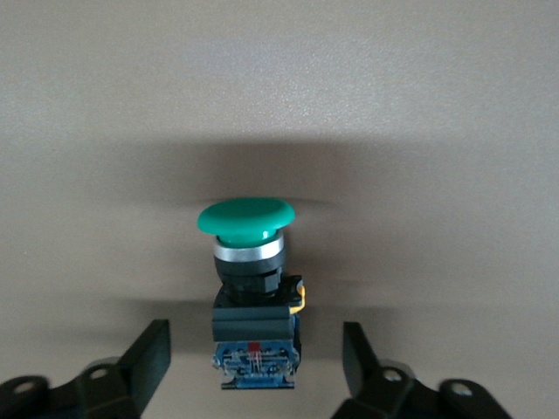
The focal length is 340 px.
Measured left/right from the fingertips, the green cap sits 5 mm to the left.
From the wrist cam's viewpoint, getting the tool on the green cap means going up.
